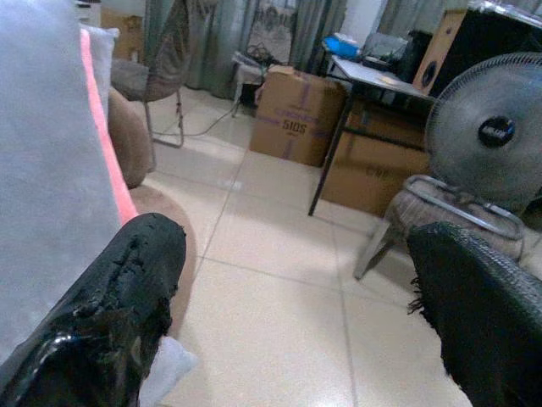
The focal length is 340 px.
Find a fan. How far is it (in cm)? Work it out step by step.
Pixel: (484, 123)
Edges: (483, 62), (483, 198)
Size in pixels = 198 - 62 = 136 px
Real size ~ 44.9 cm
Depth = focal length * real size / size in pixels = 340 * 44.9 / 136 = 112.2 cm
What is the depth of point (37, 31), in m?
0.25
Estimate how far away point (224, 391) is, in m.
0.90
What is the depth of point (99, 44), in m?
0.69
